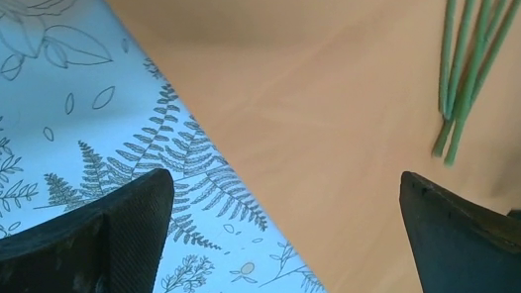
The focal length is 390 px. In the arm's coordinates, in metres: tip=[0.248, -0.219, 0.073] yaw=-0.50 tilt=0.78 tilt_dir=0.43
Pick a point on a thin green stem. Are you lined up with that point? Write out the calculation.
Thin green stem: at (465, 103)
Spot straight below the gripper: (224, 138)
Gap right in the image ≈ 0.182 m
Gap up in the image ≈ 0.001 m
Image right, in the arm's axes = (cos(yaw), sin(yaw)) = (cos(-0.50), sin(-0.50)) = (0.878, -0.479)
Image up, in the arm's axes = (-sin(yaw), cos(yaw)) = (0.479, 0.878)
Move = gap right × image right + gap up × image up = 0.182 × (0.878, -0.479) + 0.001 × (0.479, 0.878) = (0.160, -0.086) m
Target = tip + move = (0.248, -0.219) + (0.160, -0.086) = (0.408, -0.305) m
Length of the move = √(0.160² + (-0.086)²) = 0.182 m
Lined up (within 0.02 m)? 0.182 ≥ 0.02, so no
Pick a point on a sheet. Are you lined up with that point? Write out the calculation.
Sheet: at (74, 113)
Spot straight below the gripper: (224, 138)
Gap right in the image ≈ -0.067 m
Gap up in the image ≈ 0.021 m
Image right, in the arm's axes = (cos(yaw), sin(yaw)) = (cos(-0.50), sin(-0.50)) = (0.878, -0.479)
Image up, in the arm's axes = (-sin(yaw), cos(yaw)) = (0.479, 0.878)
Move = gap right × image right + gap up × image up = -0.067 × (0.878, -0.479) + 0.021 × (0.479, 0.878) = (-0.049, 0.051) m
Target = tip + move = (0.248, -0.219) + (-0.049, 0.051) = (0.199, -0.168) m
Length of the move = √((-0.049)² + 0.051²) = 0.071 m
Lined up (within 0.02 m)? 0.071 ≥ 0.02, so no
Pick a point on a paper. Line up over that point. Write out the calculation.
Paper: at (286, 9)
Spot straight below the gripper: (224, 138)
Gap right in the image ≈ 0.034 m
Gap up in the image ≈ 0.064 m
Image right, in the arm's axes = (cos(yaw), sin(yaw)) = (cos(-0.50), sin(-0.50)) = (0.878, -0.479)
Image up, in the arm's axes = (-sin(yaw), cos(yaw)) = (0.479, 0.878)
Move = gap right × image right + gap up × image up = 0.034 × (0.878, -0.479) + 0.064 × (0.479, 0.878) = (0.061, 0.040) m
Target = tip + move = (0.248, -0.219) + (0.061, 0.040) = (0.309, -0.179) m
Length of the move = √(0.061² + 0.040²) = 0.073 m
Lined up already (within 0.02 m)? 0.073 ≥ 0.02, so no
